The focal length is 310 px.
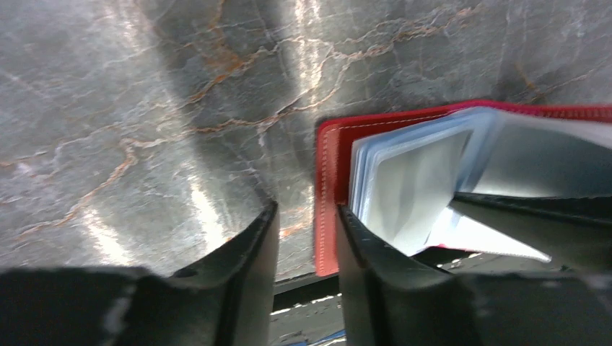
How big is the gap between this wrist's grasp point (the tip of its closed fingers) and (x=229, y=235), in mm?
40

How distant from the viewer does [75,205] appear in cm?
12.0

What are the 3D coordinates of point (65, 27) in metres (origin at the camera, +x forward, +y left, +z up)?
(0.085, 0.067, 0.040)

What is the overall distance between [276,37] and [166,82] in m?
0.04

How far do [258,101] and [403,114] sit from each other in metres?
0.06

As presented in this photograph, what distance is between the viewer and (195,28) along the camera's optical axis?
9.3cm

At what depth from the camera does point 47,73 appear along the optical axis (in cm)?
9.0

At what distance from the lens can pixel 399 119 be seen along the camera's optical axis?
0.13 metres

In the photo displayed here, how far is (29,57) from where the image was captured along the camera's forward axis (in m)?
0.09

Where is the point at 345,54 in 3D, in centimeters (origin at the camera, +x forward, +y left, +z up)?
(11.1, -1.2, 4.3)

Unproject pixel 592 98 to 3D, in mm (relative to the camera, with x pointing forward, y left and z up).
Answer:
(162, -147, 40)

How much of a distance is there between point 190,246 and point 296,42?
0.11 metres

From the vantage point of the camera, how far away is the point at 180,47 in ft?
0.31

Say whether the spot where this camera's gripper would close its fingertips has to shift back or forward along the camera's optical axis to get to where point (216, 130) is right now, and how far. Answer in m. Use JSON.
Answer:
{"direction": "back", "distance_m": 0.033}

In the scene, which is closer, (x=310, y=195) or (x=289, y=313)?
(x=310, y=195)

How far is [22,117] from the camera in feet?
0.31

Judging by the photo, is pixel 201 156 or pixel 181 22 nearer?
pixel 181 22

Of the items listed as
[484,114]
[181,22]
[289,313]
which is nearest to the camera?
[181,22]

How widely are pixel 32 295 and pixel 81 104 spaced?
0.09m

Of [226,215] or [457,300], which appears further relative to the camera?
[226,215]

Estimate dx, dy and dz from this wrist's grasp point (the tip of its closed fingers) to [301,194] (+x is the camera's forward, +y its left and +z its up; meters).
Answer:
(0.000, 0.003, 0.008)

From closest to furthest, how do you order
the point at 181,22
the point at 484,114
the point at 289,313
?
the point at 181,22 → the point at 484,114 → the point at 289,313

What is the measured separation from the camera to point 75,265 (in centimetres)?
14.0

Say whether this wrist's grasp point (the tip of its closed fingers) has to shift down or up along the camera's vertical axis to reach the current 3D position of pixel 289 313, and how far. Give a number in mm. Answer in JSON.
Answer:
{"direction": "down", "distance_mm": 79}

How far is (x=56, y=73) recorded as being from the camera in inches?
3.58

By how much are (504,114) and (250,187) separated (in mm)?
119

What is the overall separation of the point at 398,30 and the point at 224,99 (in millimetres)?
66
